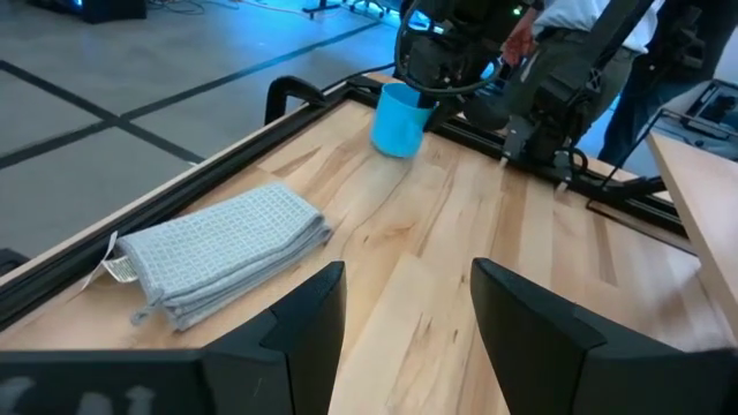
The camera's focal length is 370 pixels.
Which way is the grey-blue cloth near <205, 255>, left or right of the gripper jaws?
left
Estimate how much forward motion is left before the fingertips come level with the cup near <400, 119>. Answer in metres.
0.444 metres
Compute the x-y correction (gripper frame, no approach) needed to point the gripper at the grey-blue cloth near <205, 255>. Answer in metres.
left by 0.161 metres; down by 0.095 metres
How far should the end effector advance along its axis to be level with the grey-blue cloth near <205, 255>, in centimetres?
20.3 centimetres
